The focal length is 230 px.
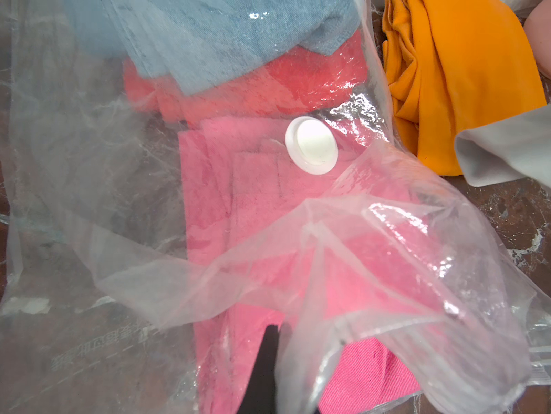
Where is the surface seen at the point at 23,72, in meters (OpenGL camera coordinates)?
(-0.247, 0.123, -0.228)

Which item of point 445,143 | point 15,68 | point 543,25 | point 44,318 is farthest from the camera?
point 543,25

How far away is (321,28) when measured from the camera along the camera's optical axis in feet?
0.713

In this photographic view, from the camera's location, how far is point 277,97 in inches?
9.60

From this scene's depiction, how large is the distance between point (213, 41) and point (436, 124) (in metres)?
0.277

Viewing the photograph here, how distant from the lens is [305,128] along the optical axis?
243 mm

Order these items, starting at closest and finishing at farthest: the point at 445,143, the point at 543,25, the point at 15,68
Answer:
the point at 15,68 < the point at 445,143 < the point at 543,25

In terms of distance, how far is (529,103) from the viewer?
13.10 inches

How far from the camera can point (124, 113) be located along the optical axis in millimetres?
240

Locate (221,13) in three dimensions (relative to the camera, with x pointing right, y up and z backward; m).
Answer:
(-0.046, 0.154, -0.197)

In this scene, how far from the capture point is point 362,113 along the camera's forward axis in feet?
0.921

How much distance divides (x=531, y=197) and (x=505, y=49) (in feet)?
0.706

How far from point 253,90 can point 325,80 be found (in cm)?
8.1

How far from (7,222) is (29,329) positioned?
0.278 feet

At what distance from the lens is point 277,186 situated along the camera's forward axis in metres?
0.225

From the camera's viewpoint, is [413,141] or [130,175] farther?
[413,141]

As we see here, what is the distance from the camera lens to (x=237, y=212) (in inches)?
8.63

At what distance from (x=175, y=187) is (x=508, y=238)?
442mm

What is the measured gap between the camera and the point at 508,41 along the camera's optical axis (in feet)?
1.159

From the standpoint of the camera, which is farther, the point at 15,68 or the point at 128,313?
the point at 15,68

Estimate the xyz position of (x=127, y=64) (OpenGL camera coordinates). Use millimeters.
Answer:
(-135, 121, -211)

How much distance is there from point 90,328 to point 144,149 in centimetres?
15.6

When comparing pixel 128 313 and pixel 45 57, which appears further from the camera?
pixel 45 57
